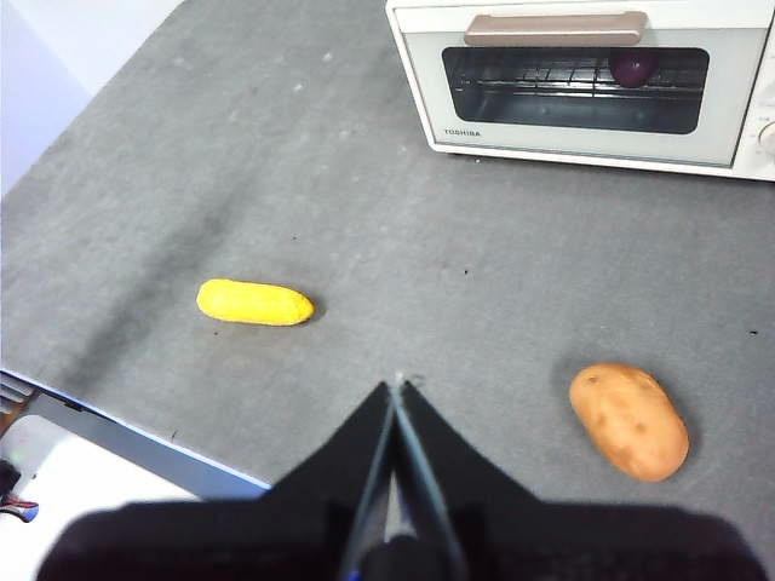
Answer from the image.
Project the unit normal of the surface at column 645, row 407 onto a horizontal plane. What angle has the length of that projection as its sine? ~11 deg
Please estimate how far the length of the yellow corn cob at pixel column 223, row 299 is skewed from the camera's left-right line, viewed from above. ~16 deg
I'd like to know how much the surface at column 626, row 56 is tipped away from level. ~90 deg
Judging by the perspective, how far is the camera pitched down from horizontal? ~54 deg
